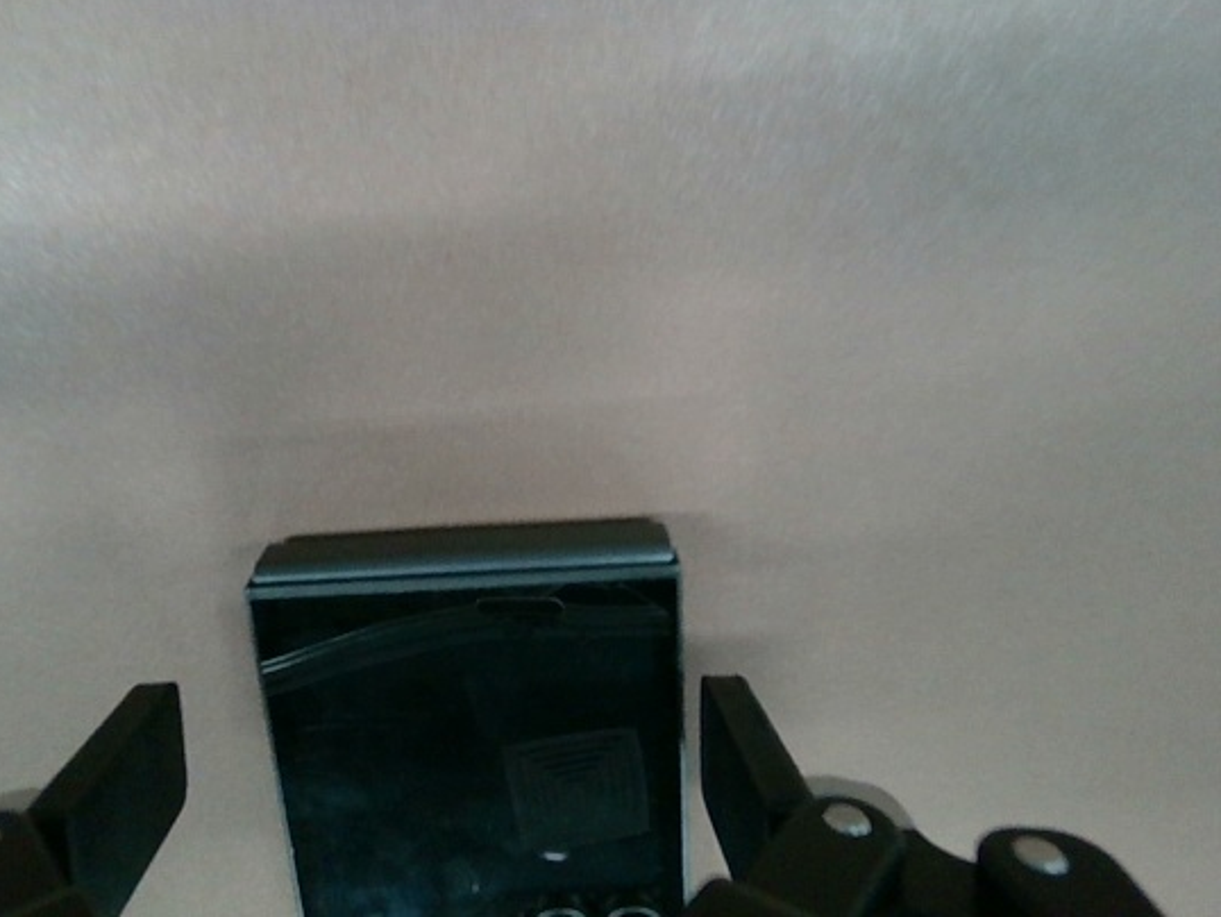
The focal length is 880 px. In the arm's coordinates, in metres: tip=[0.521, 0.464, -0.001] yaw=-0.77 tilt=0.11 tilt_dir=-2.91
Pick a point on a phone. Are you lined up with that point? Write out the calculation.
Phone: pixel (475, 736)
Where the gripper would land: (442, 695)
Gap right in the picture ≈ 0.006 m
Gap up in the picture ≈ 0.001 m
Picture right, in the arm's axes = (cos(yaw), sin(yaw)) = (cos(-0.77), sin(-0.77)) = (0.718, -0.696)
Picture up, in the arm's axes = (-sin(yaw), cos(yaw)) = (0.696, 0.718)
Move = gap right × picture right + gap up × picture up = 0.006 × (0.718, -0.696) + 0.001 × (0.696, 0.718) = (0.005, -0.003) m
New position = tip + move = (0.521, 0.464) + (0.005, -0.003) = (0.526, 0.461) m
Distance to move = √(0.005² + (-0.003)²) = 0.006 m
Lined up (within 0.02 m)? 0.006 < 0.02, so yes
